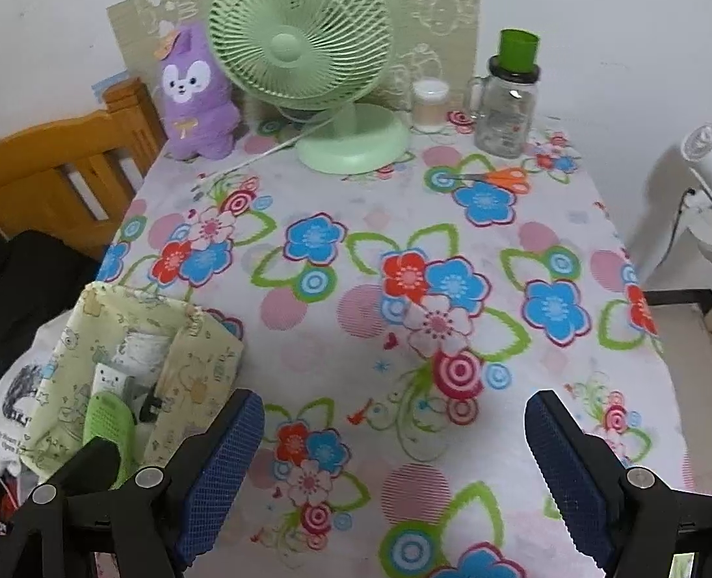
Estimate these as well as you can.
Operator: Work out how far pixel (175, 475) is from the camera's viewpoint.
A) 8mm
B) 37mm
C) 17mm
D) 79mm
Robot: D)
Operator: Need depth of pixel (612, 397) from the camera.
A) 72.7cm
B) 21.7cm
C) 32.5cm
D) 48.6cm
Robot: C)
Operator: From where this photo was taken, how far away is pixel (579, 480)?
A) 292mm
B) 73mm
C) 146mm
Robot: B)
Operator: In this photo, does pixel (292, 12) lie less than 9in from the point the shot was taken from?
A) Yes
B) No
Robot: B)
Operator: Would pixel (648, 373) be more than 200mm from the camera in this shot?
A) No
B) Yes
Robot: B)
